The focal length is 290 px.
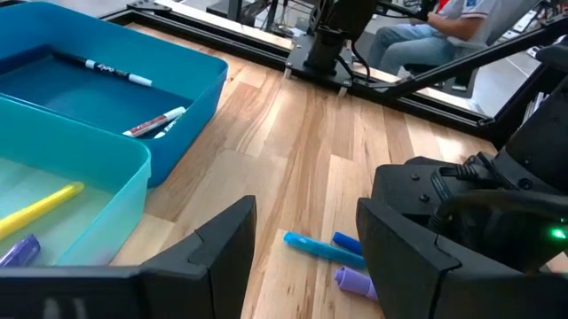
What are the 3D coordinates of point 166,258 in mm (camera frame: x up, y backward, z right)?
(-20, -61, -25)

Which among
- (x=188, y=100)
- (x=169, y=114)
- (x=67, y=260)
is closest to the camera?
(x=67, y=260)

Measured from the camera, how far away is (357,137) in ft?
1.449

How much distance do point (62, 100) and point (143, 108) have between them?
0.085 metres

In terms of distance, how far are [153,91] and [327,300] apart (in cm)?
33.8

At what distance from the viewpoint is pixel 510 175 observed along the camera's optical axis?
166mm

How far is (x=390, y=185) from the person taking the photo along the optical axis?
196mm

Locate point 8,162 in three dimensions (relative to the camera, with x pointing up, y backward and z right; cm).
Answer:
(0.0, -25.3, -24.7)

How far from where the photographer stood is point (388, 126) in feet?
1.618

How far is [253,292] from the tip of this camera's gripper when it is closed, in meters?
0.151

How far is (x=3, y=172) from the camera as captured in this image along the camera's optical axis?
245 mm

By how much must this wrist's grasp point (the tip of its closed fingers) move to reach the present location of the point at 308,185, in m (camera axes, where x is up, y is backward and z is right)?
(-0.008, -0.227, 0.016)

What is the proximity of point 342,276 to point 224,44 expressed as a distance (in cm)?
45.5

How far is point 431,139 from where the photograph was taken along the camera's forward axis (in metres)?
0.498

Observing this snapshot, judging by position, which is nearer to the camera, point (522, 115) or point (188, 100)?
point (188, 100)

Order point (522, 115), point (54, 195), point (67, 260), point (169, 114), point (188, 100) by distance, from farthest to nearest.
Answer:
point (522, 115)
point (188, 100)
point (169, 114)
point (54, 195)
point (67, 260)

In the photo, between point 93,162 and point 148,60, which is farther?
point 148,60

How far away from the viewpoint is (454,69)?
48.1cm

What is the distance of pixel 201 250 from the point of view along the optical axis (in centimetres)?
6.4

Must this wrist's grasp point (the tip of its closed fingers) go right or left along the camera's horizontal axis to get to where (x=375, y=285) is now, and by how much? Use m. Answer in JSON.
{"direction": "right", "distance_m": 0.018}

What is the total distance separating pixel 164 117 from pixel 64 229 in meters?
0.159

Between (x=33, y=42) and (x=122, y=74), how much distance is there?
0.105 m

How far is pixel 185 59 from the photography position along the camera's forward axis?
1.202 feet

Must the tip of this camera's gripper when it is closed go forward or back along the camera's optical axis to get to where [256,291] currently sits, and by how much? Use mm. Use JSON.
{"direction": "forward", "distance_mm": 120}

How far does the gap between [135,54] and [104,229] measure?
27.6 centimetres

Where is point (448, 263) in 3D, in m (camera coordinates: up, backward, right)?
(-0.022, -0.062, 0.035)

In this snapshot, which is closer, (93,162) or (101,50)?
(93,162)
